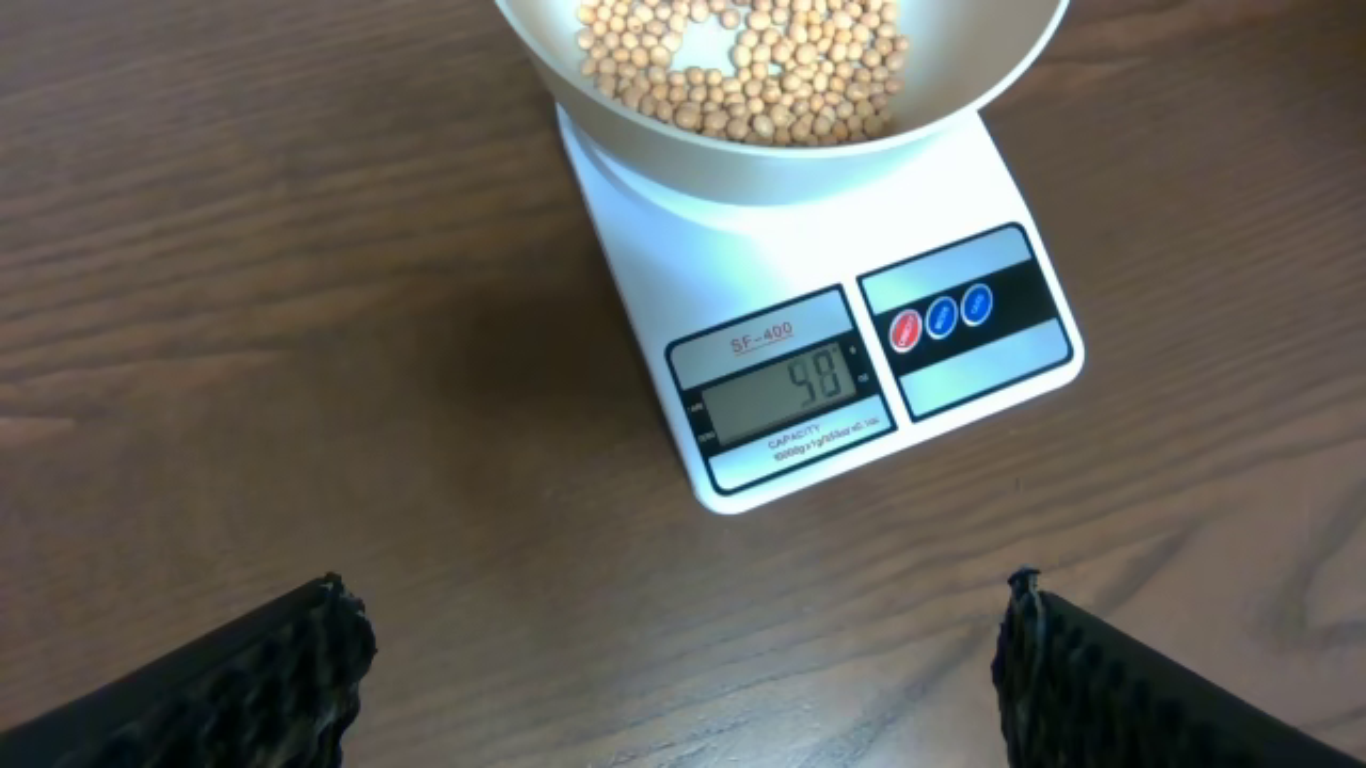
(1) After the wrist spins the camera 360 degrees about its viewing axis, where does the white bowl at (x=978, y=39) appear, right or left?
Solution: right
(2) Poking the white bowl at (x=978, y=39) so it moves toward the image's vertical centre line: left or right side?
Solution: right
